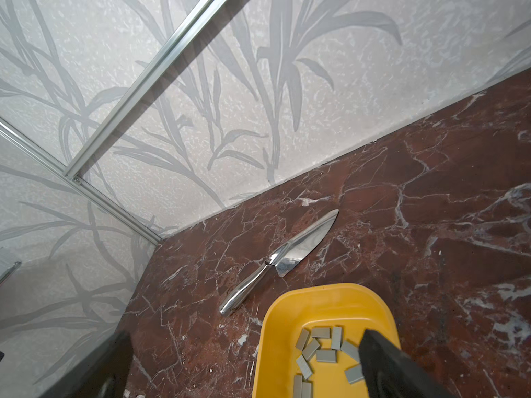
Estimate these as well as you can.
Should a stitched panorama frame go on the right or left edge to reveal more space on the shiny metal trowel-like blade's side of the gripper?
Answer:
right
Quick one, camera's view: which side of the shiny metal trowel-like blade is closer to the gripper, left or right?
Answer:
left
